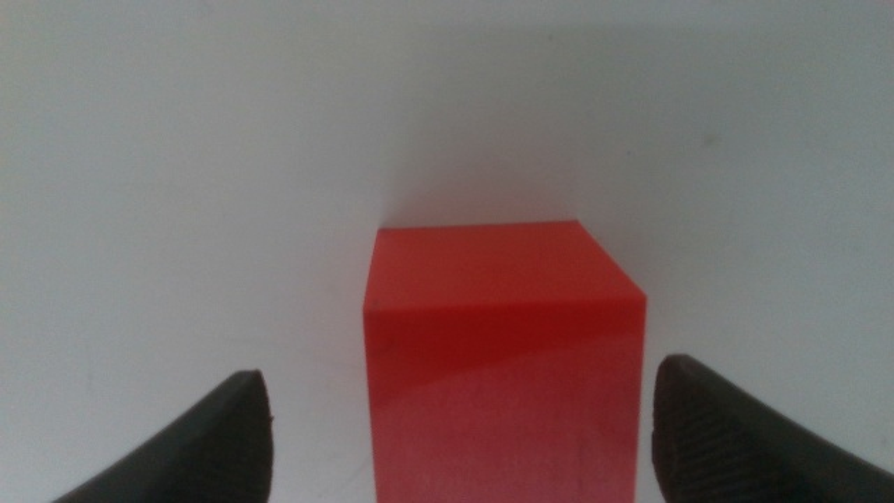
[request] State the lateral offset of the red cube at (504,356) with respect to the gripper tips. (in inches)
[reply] right: 0.3 in
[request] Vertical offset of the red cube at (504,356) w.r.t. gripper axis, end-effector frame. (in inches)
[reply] up: 0.5 in
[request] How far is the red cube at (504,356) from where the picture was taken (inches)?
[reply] roughly 4.6 in
